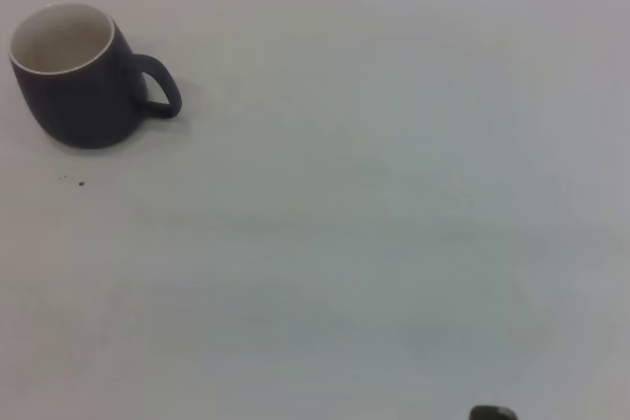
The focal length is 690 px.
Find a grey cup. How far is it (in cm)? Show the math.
Location: (78, 85)
Endpoints: (25, 101), (132, 51)
Span in pixels = √((132 - 25)² + (101 - 51)²) = 118 px
Actual span ≈ 9.5 cm
Distance = focal length × actual span / span in pixels = 690 × 9.5 / 118 = 55.6 cm
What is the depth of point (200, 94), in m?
0.62
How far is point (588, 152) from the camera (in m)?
0.58
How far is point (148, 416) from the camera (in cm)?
48.0
